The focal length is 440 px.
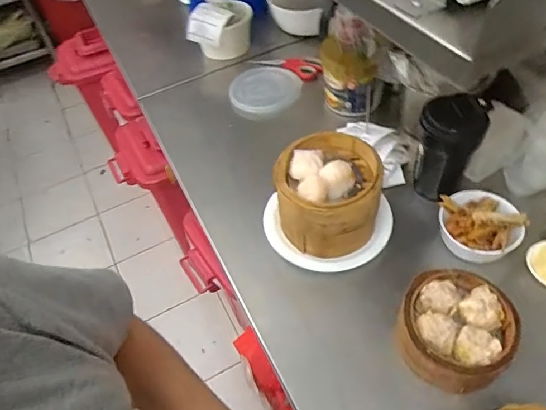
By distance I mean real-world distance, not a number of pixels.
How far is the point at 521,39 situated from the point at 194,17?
72.9 centimetres

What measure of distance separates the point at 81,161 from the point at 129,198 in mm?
397

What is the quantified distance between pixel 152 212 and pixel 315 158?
1350mm

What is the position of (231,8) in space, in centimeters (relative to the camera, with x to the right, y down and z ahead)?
(-9.1, -43.2, 95.7)

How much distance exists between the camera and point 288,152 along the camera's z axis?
0.613 m

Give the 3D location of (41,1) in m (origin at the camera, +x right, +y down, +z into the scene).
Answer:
(-1.236, -1.084, 2.326)

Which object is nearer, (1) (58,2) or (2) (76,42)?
(2) (76,42)

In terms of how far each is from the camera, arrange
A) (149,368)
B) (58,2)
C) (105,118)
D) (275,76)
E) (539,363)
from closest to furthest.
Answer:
(149,368) → (539,363) → (275,76) → (105,118) → (58,2)

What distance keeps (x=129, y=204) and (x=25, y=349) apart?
5.663ft

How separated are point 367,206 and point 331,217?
0.050 meters

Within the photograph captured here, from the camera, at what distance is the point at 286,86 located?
0.883m

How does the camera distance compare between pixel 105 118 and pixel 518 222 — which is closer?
pixel 518 222

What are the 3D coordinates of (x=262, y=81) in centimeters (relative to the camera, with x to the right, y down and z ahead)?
(-2.3, -25.5, 90.2)

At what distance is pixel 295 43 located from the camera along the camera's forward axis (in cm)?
102.0

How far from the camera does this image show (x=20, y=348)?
0.666ft

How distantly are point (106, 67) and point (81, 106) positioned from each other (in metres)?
0.781

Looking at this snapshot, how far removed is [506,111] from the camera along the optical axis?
71.1 centimetres

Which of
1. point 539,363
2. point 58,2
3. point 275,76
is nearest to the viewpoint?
point 539,363

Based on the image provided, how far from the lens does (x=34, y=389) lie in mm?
203

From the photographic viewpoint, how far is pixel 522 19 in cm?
34.3

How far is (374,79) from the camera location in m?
0.756

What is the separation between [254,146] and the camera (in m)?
0.818

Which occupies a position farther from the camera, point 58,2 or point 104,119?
point 58,2
